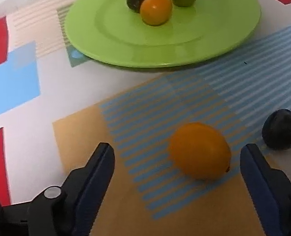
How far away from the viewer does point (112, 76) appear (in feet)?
0.673

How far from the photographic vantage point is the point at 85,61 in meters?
0.222

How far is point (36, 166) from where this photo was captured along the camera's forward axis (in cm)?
16.2

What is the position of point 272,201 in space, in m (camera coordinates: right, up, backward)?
(0.043, -0.031, -0.071)

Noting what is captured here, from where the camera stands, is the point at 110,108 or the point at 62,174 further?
the point at 110,108

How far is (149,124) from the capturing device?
171mm

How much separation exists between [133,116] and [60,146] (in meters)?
0.061

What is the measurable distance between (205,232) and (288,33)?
22.2cm

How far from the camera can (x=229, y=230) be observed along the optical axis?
0.120 metres

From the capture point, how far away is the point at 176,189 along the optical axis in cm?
14.1

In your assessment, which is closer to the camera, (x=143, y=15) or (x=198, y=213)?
(x=198, y=213)

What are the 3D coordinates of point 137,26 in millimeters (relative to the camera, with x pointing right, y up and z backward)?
(-10, 97, -237)

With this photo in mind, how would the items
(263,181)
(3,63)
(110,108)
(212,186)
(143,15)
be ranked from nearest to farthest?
(263,181) < (212,186) < (110,108) < (143,15) < (3,63)

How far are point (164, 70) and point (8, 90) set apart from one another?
161mm

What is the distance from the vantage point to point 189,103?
0.177 meters

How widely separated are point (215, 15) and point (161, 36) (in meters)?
0.069

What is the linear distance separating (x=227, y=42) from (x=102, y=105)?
11.9cm

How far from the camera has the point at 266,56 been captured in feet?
0.640

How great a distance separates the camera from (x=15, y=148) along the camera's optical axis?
0.173 meters

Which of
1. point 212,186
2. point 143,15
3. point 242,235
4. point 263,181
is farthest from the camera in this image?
point 143,15

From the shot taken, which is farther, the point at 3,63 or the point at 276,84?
the point at 3,63

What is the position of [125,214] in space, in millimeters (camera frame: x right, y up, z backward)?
(-14, -60, -135)

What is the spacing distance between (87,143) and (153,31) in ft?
0.434
